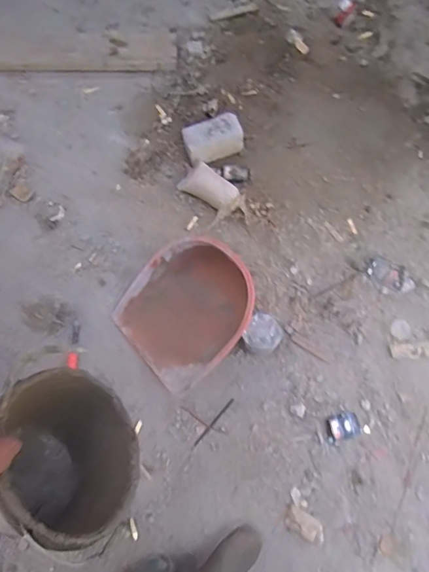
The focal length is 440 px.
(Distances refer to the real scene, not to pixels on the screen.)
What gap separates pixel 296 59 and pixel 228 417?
147.4 cm

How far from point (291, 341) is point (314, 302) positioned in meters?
0.156

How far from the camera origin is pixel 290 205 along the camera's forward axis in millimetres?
1584

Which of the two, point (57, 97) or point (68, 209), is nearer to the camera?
point (68, 209)

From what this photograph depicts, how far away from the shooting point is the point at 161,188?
1.608 meters

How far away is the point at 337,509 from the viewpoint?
4.065ft

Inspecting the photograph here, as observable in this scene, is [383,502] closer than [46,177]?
Yes

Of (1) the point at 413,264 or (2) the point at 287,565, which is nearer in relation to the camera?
(2) the point at 287,565

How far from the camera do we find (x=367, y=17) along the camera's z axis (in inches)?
74.47

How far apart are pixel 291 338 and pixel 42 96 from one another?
4.397 ft

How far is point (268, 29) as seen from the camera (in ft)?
6.192

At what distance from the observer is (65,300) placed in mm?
1429

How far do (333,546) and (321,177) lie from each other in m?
1.183

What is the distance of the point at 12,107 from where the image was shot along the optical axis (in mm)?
1731

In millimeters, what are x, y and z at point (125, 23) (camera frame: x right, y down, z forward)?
(-397, -1169, 1967)

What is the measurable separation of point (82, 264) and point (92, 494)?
2.671 ft

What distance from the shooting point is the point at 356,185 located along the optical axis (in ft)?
5.270

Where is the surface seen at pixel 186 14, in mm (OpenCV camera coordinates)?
(-121, -1177, 1920)

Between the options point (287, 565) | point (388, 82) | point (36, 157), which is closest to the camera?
point (287, 565)

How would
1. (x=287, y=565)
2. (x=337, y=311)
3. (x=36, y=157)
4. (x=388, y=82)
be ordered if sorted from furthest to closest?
(x=388, y=82) → (x=36, y=157) → (x=337, y=311) → (x=287, y=565)

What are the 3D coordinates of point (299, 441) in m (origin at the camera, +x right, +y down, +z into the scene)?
(0.249, 0.453, 1.290)

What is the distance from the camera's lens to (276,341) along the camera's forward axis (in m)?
1.330

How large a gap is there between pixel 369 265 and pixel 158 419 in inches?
33.58
